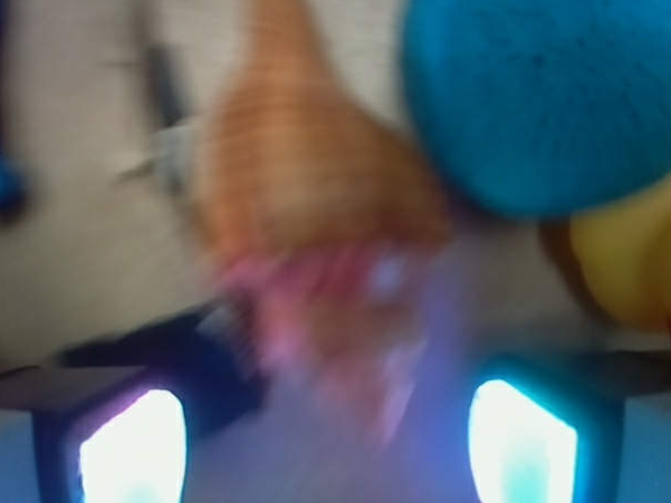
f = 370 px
If I'm looking through this camera, how far away is the spot at pixel (67, 212)?
A) 3.7 centimeters
B) 16.1 centimeters
C) 33.8 centimeters
D) 7.7 centimeters
D)
The spot at pixel (101, 57) and the spot at pixel (36, 202): distance?
A) 6.7 centimeters
B) 3.6 centimeters
B)
Please determine how far apart the spot at pixel (104, 347) and the spot at pixel (21, 335) are.
A) 1.0 centimeters
B) 2.2 centimeters
B)
What depth does the camera see the spot at pixel (101, 57) at?
A) 7.6 centimeters
B) 15.4 centimeters
A)
